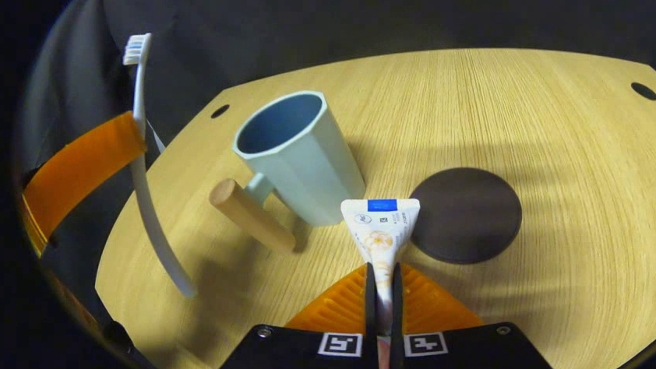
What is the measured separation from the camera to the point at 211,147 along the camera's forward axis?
0.417m

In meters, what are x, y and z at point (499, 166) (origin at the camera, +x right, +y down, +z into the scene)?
(0.146, -0.015, 0.179)

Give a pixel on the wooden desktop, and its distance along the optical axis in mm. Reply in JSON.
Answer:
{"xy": [580, 202], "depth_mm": 124}

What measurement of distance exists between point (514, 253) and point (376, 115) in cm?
22.4

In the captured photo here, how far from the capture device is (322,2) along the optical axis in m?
0.301

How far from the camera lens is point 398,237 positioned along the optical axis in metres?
0.140

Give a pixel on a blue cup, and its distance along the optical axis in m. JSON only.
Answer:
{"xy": [300, 159], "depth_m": 0.158}

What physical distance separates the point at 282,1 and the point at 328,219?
406 mm

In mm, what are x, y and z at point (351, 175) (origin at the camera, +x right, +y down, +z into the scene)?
(19, -8, 200)

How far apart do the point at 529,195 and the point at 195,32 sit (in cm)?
69.3

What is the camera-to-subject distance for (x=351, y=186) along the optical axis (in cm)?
20.2

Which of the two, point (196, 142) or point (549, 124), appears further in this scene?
point (196, 142)

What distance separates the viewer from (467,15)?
0.232 metres

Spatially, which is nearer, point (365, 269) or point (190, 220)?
point (365, 269)

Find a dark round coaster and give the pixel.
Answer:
[466, 215]

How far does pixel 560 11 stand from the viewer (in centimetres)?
13.7

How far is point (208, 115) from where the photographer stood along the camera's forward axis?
1.744ft

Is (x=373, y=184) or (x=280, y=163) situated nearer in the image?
(x=280, y=163)

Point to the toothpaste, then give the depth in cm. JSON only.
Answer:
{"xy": [382, 228], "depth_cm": 14.7}

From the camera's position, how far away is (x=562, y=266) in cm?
10.9

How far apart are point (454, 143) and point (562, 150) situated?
11.1 centimetres
